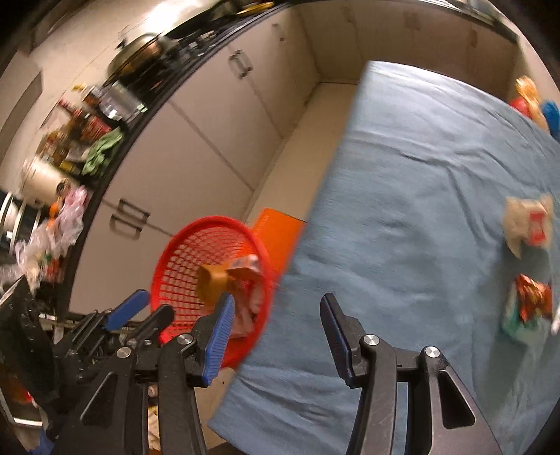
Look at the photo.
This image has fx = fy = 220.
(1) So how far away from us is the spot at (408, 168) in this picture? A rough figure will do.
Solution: Roughly 22 cm.
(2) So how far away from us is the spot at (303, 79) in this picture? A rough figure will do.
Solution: Roughly 115 cm.
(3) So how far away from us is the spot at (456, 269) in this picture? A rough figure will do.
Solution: Roughly 16 cm.
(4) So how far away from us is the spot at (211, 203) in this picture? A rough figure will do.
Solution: Roughly 91 cm.
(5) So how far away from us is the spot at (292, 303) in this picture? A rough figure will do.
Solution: Roughly 21 cm.
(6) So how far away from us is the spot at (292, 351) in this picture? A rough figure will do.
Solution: Roughly 20 cm.
